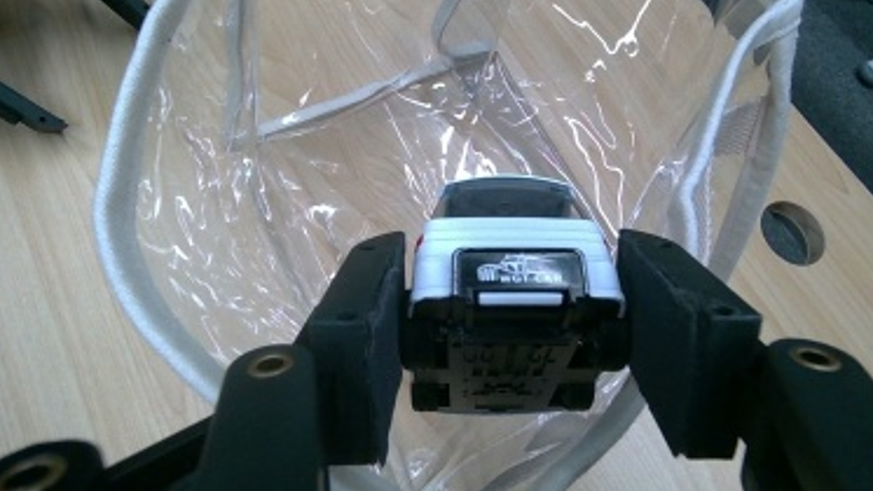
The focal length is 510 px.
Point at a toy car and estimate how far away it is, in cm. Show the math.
Location: (513, 328)
Endpoints: (411, 296), (619, 290)
Size in pixels = √((619 - 411)² + (296 - 290)²) = 208 px
Actual size ≈ 3.7 cm
Distance from the camera = focal length × actual size / size in pixels = 510 × 3.7 / 208 = 9.1 cm
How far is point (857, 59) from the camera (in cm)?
130.5
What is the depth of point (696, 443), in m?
0.074
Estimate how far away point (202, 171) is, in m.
0.313
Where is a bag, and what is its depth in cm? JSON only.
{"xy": [352, 78], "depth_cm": 34.9}
